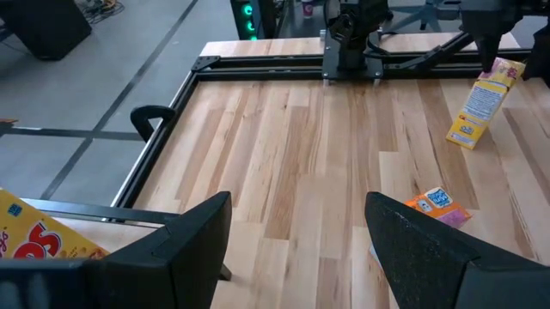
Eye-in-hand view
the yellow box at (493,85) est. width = 0.043 m
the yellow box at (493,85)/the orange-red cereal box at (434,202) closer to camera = the orange-red cereal box
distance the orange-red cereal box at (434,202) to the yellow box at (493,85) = 0.220 m
